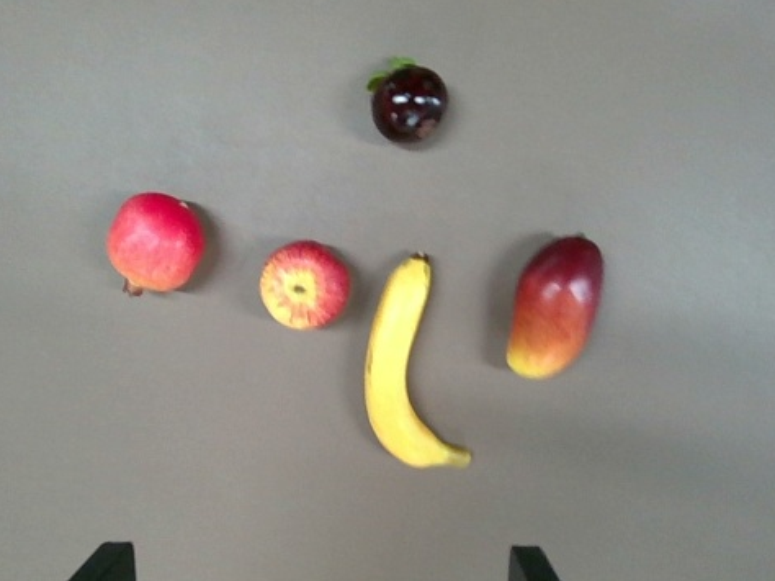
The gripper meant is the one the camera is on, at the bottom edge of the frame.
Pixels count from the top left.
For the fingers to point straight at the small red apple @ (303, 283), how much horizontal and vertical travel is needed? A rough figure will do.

You point straight at the small red apple @ (303, 283) after moving 0.04 meters to the left and 0.08 meters up.

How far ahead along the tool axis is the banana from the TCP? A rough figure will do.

Looking down the gripper's axis, the fingertips are behind the banana by 0.38 meters.

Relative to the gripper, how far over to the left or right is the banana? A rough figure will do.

The lateral offset of the banana from the gripper fingertips is 0.04 meters to the right.

